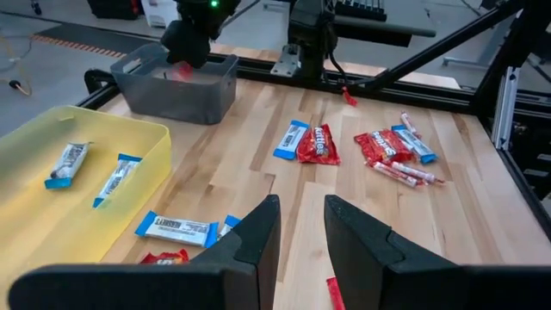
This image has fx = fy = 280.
The gripper's remaining advance to be level with the yellow tray near (x=56, y=231) is 17.6 cm.
Seen from the hand camera, aiming at the yellow tray near (x=56, y=231) calls for a shift down.
The axial distance from the jaws to the red packet near (x=316, y=150) is 32.2 cm.
